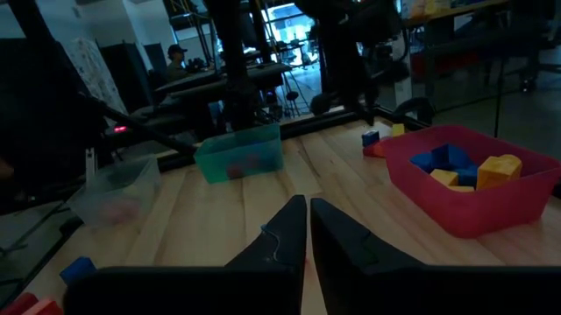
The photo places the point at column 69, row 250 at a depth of 0.49 meters.
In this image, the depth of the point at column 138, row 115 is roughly 1.18 meters.
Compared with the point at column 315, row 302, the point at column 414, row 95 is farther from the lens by 2.84 meters.
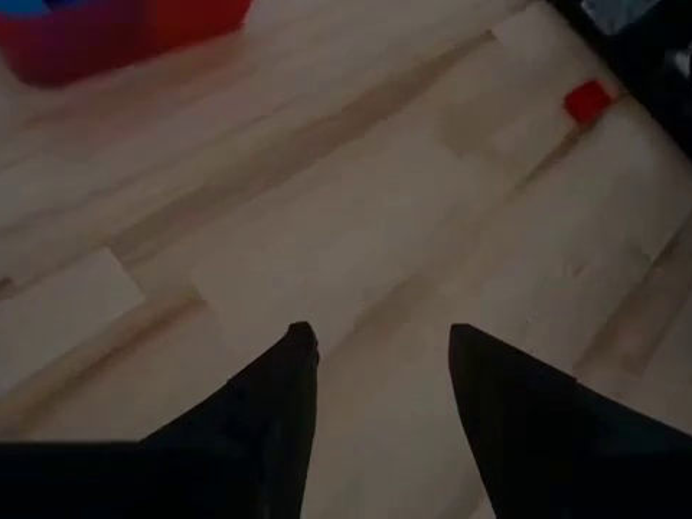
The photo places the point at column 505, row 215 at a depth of 0.40 meters.
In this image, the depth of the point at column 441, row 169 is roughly 0.39 meters.
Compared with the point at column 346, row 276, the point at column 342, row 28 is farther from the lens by 0.08 meters.
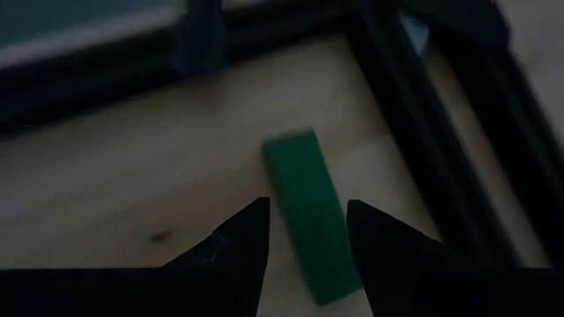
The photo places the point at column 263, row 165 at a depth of 0.14 meters.
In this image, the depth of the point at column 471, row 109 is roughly 0.16 meters.
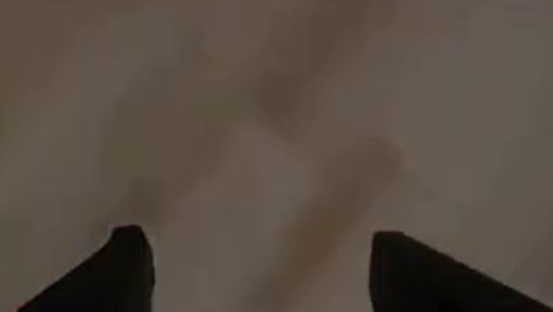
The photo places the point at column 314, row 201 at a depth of 0.28 meters.
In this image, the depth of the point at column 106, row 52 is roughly 0.27 meters.
